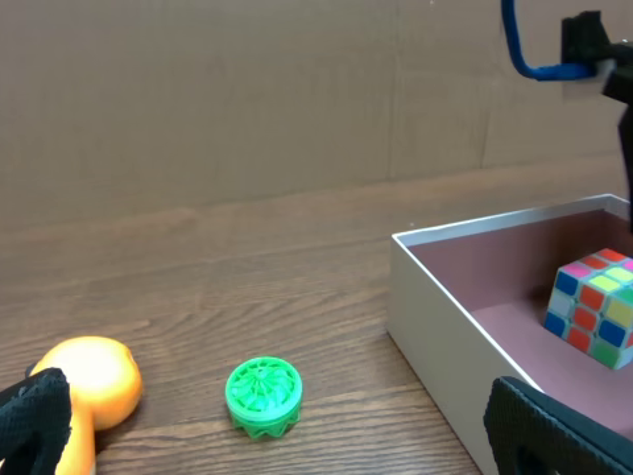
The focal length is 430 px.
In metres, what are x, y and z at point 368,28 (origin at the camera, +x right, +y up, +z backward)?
(0.063, 0.255, -0.528)

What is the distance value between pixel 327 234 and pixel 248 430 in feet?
0.904

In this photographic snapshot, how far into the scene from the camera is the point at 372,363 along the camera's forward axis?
1.079 feet

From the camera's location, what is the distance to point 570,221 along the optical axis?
35.5 centimetres

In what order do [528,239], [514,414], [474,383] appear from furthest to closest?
[528,239] → [474,383] → [514,414]

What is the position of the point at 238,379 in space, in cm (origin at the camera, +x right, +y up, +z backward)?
(-5.3, -9.6, -28.5)

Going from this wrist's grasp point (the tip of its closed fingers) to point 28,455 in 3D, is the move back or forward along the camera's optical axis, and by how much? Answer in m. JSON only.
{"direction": "back", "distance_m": 0.017}

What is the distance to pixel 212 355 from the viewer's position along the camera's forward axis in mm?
339

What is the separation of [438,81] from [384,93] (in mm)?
75

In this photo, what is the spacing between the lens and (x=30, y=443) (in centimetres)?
7.7

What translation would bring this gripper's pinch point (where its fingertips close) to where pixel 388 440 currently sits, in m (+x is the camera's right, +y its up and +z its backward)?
(0.053, -0.093, -0.177)

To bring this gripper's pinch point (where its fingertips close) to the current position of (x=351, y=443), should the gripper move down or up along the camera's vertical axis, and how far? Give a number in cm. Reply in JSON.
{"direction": "down", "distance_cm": 9.6}

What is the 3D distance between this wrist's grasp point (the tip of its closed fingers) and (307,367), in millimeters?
240

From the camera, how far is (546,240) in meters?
0.358

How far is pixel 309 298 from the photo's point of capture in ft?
1.311

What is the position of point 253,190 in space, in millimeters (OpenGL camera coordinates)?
(-89, 66, -598)

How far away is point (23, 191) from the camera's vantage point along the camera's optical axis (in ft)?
1.730

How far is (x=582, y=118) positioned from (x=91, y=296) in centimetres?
70.5

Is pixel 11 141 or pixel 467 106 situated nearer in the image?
pixel 11 141

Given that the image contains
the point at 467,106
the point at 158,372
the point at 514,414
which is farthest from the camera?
the point at 467,106

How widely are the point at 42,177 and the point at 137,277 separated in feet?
0.722

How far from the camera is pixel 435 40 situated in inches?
21.85

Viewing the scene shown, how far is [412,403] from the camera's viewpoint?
297 millimetres

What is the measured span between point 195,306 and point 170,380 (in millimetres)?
89

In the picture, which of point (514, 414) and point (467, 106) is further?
point (467, 106)

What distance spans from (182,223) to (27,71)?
0.812 ft
